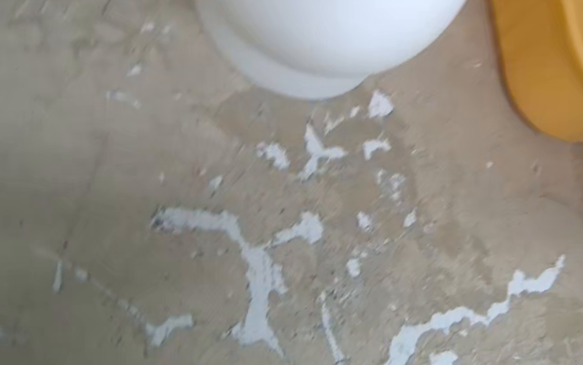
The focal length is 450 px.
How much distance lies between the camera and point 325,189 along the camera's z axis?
21.8 cm

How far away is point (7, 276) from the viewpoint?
18.1 centimetres

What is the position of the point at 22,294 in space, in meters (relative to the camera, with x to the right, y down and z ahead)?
(-0.089, 0.036, 0.181)

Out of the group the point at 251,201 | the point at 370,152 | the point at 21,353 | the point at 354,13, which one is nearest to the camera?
the point at 354,13

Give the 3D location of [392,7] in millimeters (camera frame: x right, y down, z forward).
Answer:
(34, -53, 143)

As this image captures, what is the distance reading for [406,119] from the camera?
239 mm

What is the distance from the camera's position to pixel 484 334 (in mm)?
222

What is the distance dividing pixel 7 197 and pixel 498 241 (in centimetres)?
22.1

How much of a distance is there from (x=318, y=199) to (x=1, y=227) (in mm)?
116

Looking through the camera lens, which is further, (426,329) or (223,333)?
(426,329)

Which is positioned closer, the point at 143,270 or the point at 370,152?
the point at 143,270

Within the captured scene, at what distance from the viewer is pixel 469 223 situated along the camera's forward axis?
9.25 inches

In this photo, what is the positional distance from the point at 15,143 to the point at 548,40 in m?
0.24

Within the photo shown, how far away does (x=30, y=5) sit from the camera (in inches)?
8.04

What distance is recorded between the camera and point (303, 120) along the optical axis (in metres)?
0.22

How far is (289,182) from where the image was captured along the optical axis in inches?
8.44

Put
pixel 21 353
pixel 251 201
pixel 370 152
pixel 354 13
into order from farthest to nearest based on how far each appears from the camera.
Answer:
pixel 370 152 > pixel 251 201 > pixel 21 353 > pixel 354 13

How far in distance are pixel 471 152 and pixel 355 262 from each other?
9.5 cm

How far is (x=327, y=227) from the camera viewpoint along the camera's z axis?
0.21 meters

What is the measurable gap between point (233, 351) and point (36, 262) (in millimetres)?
76

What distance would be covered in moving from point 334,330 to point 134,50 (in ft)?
0.46

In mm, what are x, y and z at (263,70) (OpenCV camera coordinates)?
(-9, -46, 208)

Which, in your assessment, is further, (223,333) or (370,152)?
(370,152)
